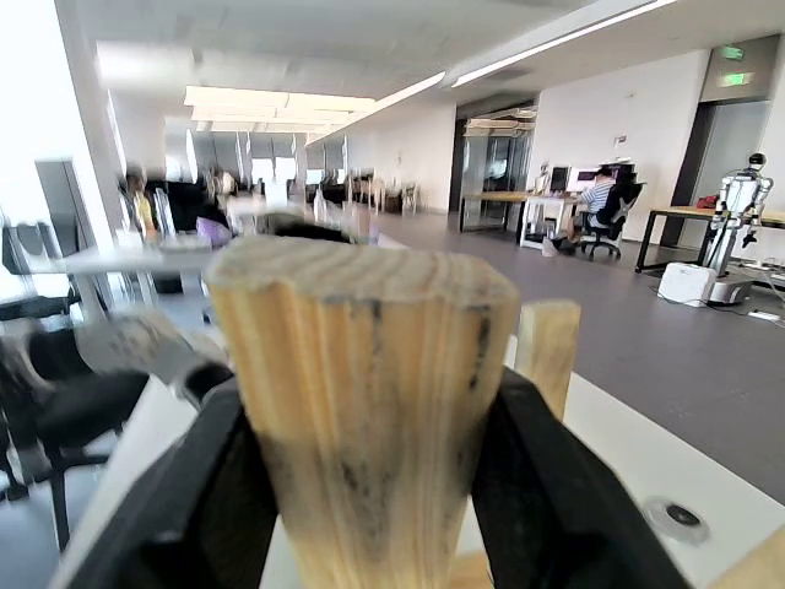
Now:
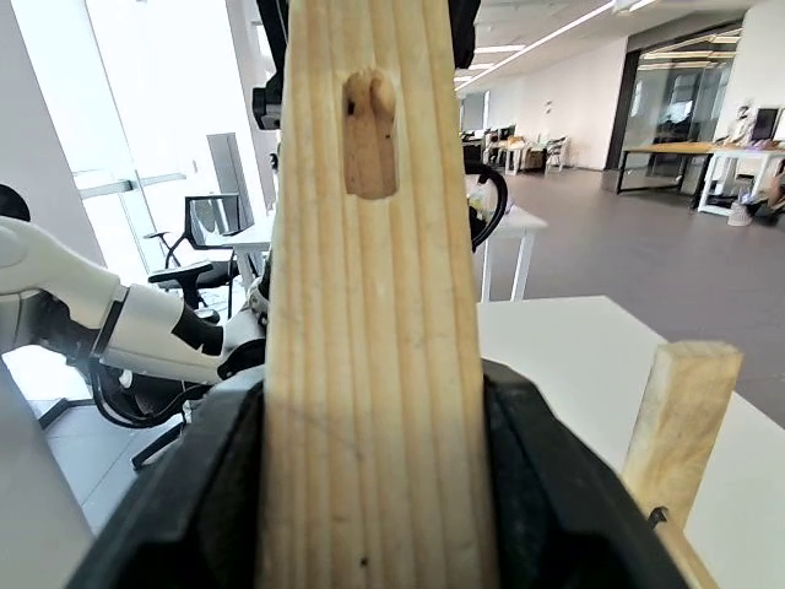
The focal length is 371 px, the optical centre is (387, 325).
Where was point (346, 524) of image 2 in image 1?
moved
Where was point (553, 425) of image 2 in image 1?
on the gripper
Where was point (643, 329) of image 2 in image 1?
hidden
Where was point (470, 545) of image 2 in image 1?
moved
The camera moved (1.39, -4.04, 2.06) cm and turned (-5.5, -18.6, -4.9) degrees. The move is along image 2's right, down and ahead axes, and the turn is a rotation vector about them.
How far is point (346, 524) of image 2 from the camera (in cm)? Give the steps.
Match in image 1: it moved, so can't triangulate
Depth ≈ 6.9 cm
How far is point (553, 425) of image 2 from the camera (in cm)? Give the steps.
Match in image 1: it moves with the camera, so can't triangulate
Depth ≈ 6.6 cm
